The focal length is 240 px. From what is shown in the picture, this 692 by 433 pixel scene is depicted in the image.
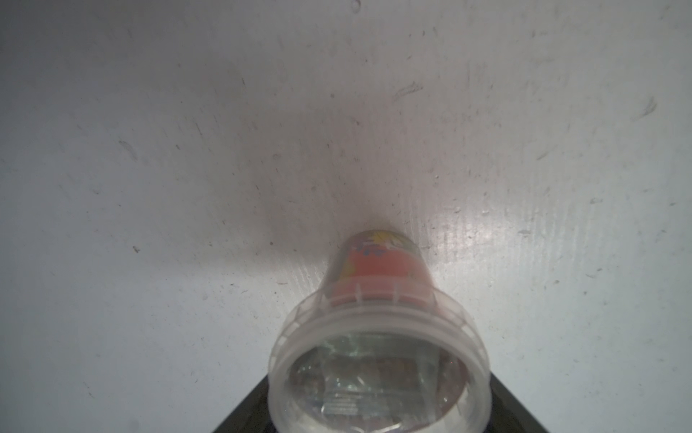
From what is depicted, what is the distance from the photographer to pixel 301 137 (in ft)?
0.345

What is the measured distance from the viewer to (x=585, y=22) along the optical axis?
0.286ft

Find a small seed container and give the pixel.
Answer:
(378, 336)

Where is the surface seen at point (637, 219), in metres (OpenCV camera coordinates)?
(0.129, -0.006, 0.115)

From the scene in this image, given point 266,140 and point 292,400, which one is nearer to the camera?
point 292,400

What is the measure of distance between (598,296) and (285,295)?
172 mm

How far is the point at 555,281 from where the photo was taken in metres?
0.129

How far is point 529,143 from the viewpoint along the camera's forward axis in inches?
4.07

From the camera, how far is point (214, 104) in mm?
101

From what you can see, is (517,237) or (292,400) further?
(517,237)

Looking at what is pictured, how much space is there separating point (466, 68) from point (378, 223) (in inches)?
2.72

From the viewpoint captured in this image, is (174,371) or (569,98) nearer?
(569,98)

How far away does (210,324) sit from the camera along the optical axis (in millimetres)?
147

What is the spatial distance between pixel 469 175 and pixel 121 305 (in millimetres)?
204

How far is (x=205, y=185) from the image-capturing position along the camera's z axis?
0.376ft

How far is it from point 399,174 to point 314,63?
0.177 ft

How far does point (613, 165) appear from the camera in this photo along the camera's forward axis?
0.347 feet

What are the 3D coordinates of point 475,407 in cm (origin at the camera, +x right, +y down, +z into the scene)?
(3.5, 5.2, 7.7)
